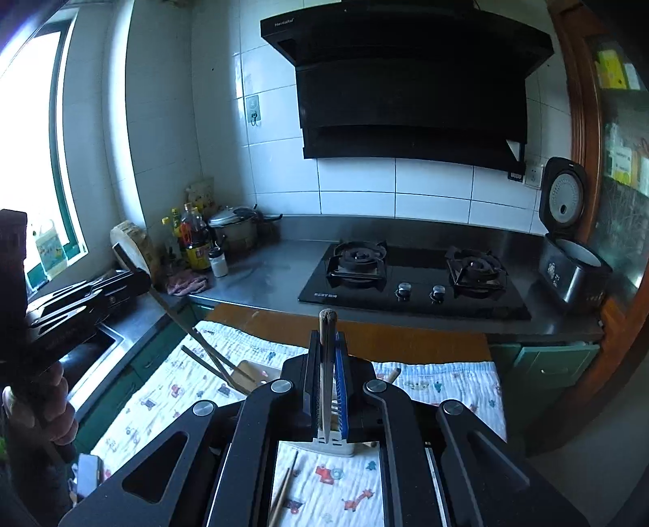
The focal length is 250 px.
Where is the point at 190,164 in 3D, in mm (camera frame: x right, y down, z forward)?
(-678, -570, 1058)

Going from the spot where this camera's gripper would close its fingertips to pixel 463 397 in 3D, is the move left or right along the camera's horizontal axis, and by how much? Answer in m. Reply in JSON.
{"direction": "right", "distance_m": 0.275}

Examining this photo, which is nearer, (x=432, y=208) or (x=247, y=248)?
(x=432, y=208)

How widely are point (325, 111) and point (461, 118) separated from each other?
19.70 inches

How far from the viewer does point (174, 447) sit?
0.05 meters

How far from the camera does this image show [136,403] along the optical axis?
0.40 m

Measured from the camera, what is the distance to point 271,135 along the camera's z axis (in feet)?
3.18

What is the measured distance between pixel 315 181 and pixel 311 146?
0.17 meters

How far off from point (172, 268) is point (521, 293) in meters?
1.33

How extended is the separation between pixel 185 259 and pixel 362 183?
823mm

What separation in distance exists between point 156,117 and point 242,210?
2.108 feet

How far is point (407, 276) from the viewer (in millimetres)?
830

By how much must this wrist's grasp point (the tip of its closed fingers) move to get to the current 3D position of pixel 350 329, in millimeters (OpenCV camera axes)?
(67, 99, 489)

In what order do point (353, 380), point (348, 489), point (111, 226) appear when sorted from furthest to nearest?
point (111, 226) > point (348, 489) > point (353, 380)

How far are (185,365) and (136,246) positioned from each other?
19.90 inches

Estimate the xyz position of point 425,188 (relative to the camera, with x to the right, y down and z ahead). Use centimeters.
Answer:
(41.3, -35.6, 91.1)

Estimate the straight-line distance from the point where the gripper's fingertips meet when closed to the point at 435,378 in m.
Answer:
0.43

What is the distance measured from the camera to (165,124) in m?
0.83

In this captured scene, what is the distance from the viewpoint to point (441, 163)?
2.747 ft

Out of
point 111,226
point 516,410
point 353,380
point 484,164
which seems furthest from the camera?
point 111,226

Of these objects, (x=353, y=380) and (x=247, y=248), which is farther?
(x=247, y=248)

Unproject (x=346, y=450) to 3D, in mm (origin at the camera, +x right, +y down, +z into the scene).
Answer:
(37, 275, 323)

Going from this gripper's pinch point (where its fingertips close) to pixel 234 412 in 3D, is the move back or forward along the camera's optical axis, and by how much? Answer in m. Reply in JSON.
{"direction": "back", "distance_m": 0.058}

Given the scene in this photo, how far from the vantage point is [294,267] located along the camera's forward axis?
0.95m

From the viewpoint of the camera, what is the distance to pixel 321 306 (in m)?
0.73

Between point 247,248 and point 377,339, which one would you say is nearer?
point 377,339

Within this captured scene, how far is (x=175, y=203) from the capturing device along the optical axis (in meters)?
1.01
